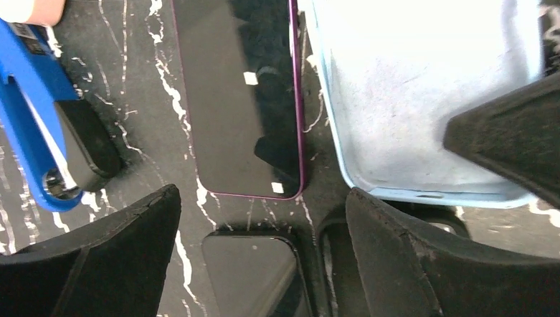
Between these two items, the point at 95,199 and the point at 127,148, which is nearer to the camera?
the point at 127,148

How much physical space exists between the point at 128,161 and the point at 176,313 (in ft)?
0.43

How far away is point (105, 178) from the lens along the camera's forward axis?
8.39 inches

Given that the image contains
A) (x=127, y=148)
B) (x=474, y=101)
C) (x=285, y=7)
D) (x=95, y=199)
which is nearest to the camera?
(x=474, y=101)

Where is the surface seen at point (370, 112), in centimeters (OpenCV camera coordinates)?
(4.2, -2.1, 14.7)

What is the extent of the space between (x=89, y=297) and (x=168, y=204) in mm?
61

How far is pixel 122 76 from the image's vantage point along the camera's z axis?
0.21m

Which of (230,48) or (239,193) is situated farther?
(239,193)

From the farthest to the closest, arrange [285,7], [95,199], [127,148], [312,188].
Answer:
[95,199]
[127,148]
[312,188]
[285,7]

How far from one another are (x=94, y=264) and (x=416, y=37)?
0.466 feet

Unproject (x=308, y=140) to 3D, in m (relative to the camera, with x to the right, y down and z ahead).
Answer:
(0.016, -0.010, 0.171)

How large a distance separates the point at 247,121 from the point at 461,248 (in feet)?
0.43

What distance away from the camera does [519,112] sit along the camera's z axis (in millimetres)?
91

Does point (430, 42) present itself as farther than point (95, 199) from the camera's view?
No

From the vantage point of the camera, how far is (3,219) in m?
0.32

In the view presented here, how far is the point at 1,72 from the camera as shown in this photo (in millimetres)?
215

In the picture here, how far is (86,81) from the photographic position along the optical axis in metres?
0.22

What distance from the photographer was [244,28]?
16.7 centimetres

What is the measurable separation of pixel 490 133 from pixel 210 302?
0.21 metres

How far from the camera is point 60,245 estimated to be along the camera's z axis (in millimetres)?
76

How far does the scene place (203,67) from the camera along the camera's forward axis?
0.18 meters

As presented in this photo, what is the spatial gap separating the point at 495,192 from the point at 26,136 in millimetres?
293

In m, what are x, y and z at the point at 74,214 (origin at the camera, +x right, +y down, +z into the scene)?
(-0.184, 0.050, 0.268)
